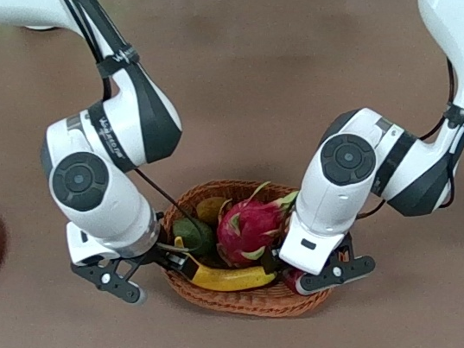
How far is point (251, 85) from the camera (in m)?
1.238
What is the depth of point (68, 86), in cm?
124.2
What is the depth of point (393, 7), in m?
1.305
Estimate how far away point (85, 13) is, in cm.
67.6
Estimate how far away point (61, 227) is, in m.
1.129
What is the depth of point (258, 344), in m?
1.044
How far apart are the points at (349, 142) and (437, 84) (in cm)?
61.7
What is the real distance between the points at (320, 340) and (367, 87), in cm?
54.8
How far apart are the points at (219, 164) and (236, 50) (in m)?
0.272
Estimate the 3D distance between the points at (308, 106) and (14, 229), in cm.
65.0
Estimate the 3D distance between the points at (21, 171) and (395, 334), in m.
0.813
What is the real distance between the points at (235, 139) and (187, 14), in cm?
33.7
